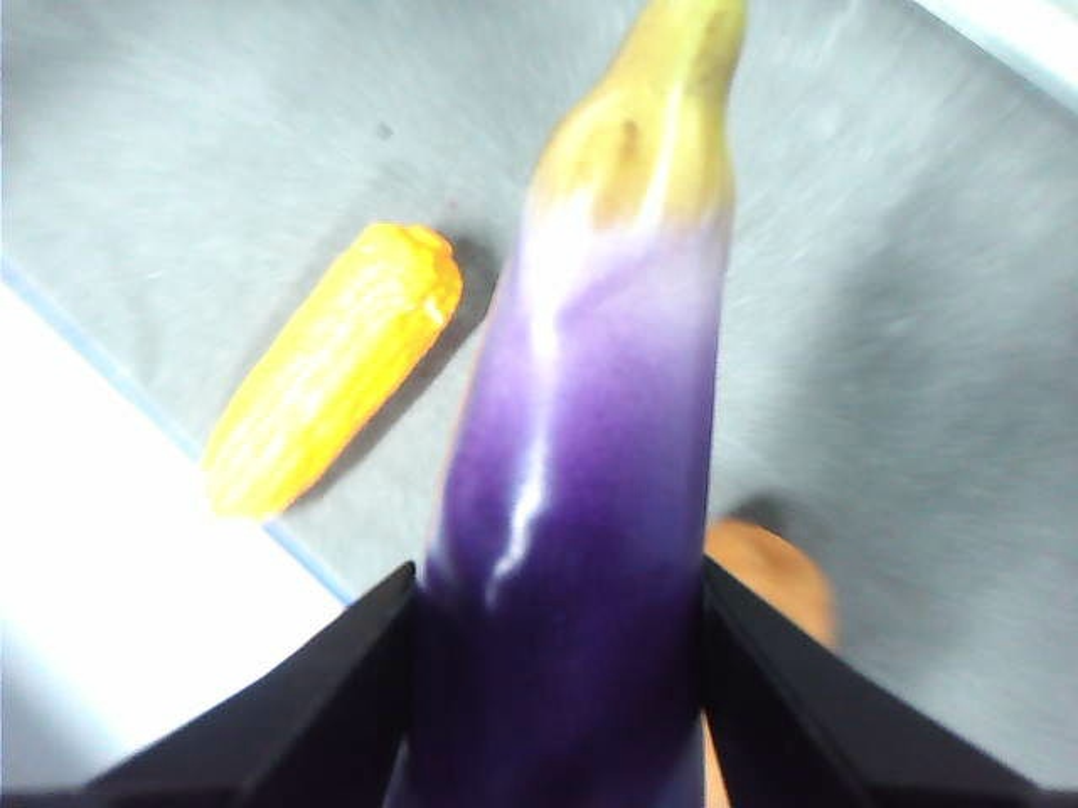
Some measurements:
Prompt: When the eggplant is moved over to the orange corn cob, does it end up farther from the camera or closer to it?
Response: Farther

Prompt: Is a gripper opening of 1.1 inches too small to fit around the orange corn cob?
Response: Yes

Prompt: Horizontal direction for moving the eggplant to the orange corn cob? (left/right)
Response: Left

